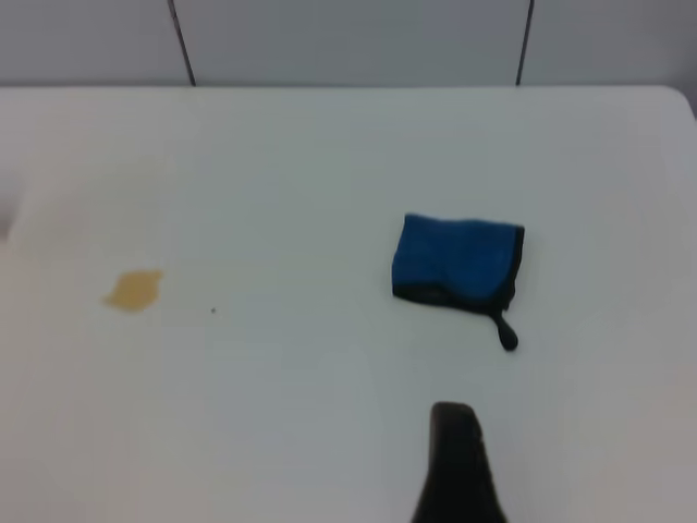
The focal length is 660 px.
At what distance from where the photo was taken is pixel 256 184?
73.6 cm

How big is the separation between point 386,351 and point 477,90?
0.38 meters

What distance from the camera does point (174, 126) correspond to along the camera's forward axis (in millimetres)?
802

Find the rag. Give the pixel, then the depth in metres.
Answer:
[456,263], 0.636 metres

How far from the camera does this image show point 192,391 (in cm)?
58.8

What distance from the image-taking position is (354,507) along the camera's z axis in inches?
20.55

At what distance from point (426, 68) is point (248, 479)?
521mm

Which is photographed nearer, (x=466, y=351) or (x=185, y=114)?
(x=466, y=351)

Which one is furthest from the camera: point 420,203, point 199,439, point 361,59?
point 361,59

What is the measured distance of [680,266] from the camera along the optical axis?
639 millimetres

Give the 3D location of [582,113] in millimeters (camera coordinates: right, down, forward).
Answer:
(278, -178, 776)

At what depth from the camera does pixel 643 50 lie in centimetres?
76.6

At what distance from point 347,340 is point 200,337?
13.8cm

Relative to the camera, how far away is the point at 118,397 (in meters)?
0.59

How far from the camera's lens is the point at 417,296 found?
2.064 feet

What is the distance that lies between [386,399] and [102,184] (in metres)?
0.41

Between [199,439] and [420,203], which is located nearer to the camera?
[199,439]

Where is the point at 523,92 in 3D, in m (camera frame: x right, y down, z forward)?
(0.218, -0.212, 0.806)
